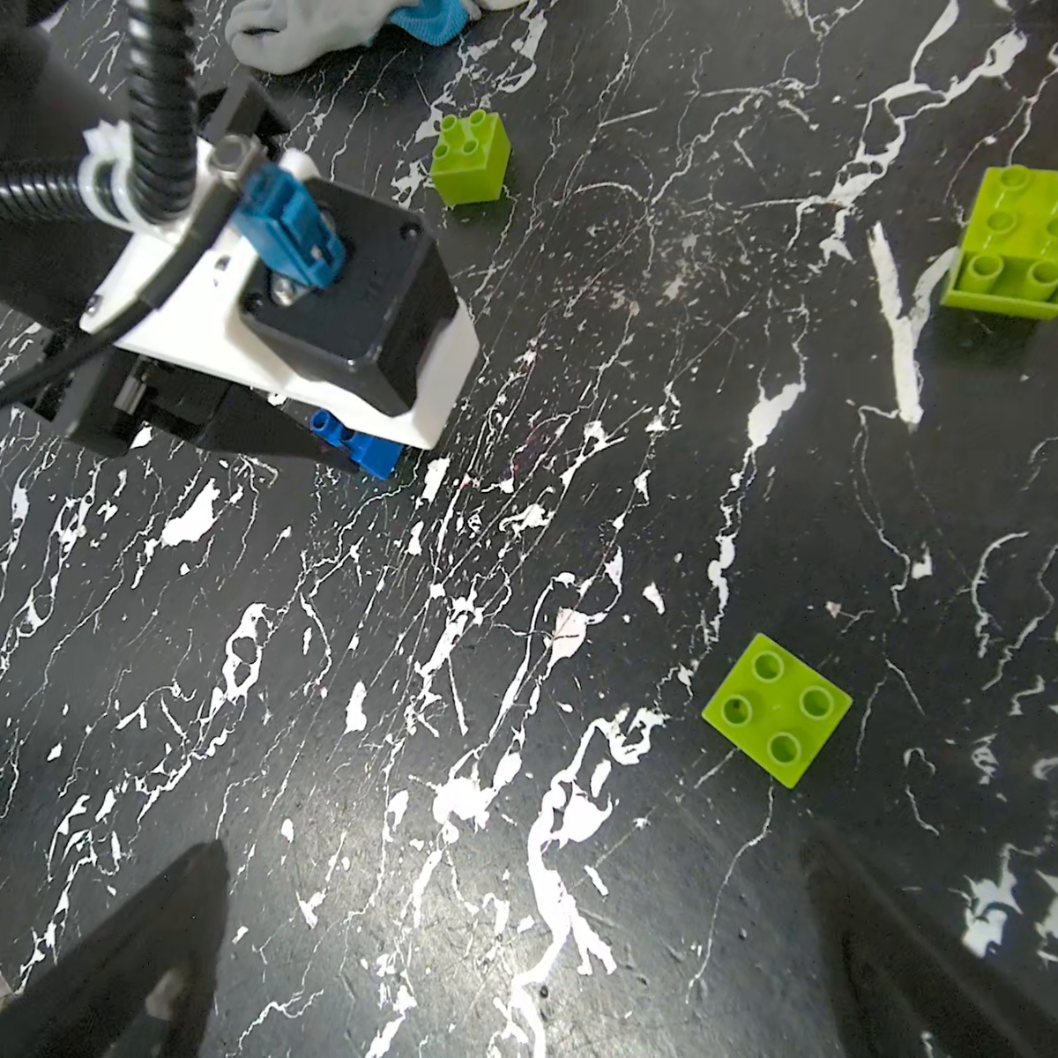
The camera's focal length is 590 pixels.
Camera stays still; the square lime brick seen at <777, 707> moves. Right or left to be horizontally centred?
Left.
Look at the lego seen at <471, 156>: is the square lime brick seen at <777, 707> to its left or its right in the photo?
Right.
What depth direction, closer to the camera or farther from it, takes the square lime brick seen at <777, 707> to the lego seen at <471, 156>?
Farther.
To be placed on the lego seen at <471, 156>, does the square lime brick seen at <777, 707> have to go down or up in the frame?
Up.
